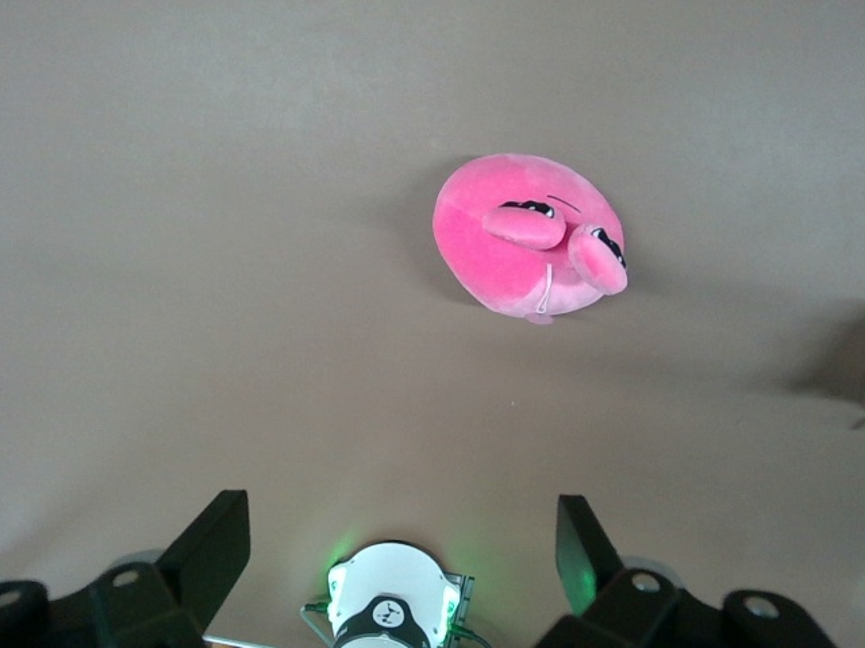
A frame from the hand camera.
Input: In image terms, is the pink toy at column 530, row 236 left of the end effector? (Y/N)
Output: N
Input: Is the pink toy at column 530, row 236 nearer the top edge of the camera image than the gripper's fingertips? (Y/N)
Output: Y
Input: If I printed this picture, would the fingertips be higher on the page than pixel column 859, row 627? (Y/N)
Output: Y
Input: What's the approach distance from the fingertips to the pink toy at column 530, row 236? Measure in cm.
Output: 23.1 cm
